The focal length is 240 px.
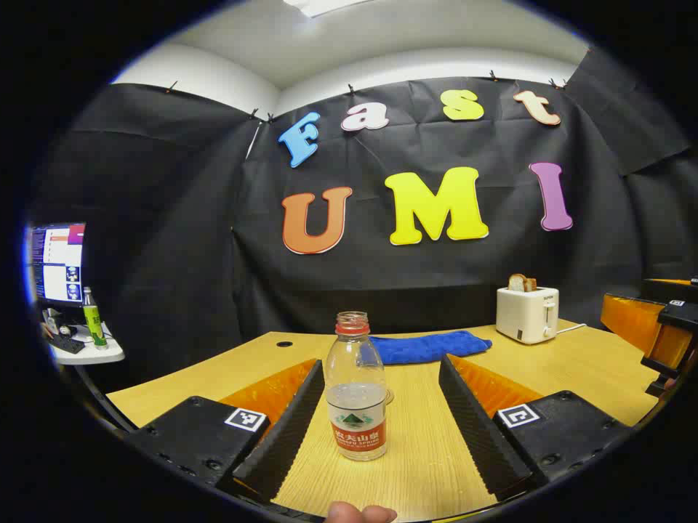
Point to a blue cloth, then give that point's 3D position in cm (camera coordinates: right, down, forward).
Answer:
[425, 346], at (17.8, 23.4, 50.0)

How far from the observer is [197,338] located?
2.386 feet

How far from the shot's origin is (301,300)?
81.3cm

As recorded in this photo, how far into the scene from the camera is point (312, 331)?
805 mm

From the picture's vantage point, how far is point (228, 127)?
952 millimetres

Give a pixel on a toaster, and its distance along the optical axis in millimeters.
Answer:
[527, 312], 421 millimeters

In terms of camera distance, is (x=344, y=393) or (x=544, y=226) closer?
(x=344, y=393)

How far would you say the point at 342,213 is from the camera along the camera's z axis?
819 mm

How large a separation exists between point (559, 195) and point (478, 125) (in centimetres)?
47.0

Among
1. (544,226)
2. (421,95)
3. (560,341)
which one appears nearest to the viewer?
(560,341)

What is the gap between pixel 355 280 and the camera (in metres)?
0.761

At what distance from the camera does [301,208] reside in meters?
0.878

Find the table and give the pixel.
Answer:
(574,363)

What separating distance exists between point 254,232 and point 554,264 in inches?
46.34

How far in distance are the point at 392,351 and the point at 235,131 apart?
1391mm

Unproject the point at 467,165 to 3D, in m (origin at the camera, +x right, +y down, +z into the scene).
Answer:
(0.420, -0.412, 0.708)

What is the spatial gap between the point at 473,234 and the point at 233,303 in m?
0.994

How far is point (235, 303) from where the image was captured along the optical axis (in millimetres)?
917

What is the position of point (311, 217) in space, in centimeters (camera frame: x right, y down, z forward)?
(-14.4, -18.7, 85.7)

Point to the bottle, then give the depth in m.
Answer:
(355, 386), 0.162 m

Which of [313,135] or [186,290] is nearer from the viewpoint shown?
[186,290]
